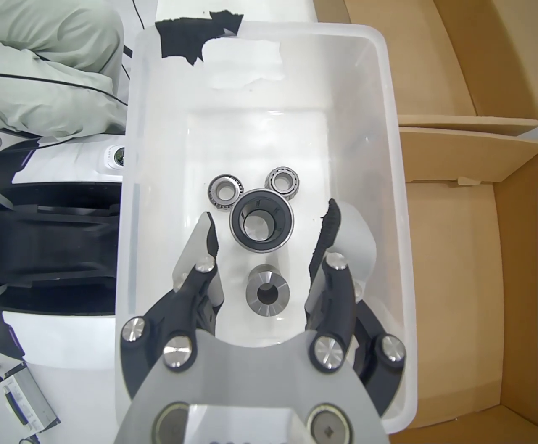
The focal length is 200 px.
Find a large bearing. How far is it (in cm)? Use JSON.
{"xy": [253, 225], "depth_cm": 22.3}
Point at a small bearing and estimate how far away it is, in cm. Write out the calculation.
Pixel: (225, 188)
Edges: (213, 204), (235, 177)
Span in the image = sqrt((235 - 213)**2 + (204 - 177)**2) = 35 px
Physical span ~ 3.7 cm
Distance from the camera = focal length * physical span / span in the image = 200 * 3.7 / 35 = 21.1 cm
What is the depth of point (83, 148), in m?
0.47
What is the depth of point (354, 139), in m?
0.19
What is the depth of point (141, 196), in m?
0.15
